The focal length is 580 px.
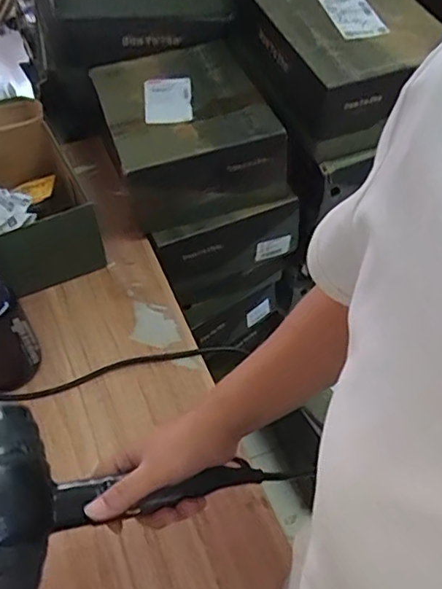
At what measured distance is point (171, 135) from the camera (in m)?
0.908

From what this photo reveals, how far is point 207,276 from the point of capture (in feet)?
3.358

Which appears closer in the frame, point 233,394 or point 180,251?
point 233,394

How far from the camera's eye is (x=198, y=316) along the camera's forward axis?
1134 millimetres

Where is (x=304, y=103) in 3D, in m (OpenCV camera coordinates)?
(0.126, -0.287, 0.876)

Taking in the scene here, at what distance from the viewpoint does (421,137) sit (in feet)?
0.825

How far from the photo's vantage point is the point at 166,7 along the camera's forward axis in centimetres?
102.5

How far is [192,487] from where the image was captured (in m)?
0.475

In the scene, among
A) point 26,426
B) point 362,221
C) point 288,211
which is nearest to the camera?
point 362,221

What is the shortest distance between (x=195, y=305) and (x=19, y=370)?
0.401 meters

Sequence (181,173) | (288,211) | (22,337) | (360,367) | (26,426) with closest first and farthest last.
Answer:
(360,367) → (26,426) → (22,337) → (181,173) → (288,211)

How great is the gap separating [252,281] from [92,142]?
16.08 inches

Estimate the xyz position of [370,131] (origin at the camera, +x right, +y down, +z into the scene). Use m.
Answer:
(0.226, -0.245, 0.876)

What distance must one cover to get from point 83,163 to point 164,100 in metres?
0.225

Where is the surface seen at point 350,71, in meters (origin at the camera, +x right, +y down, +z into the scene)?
(0.185, -0.319, 0.831)

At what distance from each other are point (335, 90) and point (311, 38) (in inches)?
4.70

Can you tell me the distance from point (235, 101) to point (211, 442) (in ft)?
2.209

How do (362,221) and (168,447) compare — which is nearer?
(362,221)

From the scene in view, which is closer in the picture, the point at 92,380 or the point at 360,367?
the point at 360,367

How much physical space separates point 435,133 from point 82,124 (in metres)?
1.061

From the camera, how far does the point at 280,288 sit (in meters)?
1.279

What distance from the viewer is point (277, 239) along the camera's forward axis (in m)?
1.034

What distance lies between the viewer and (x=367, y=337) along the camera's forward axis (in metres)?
0.262
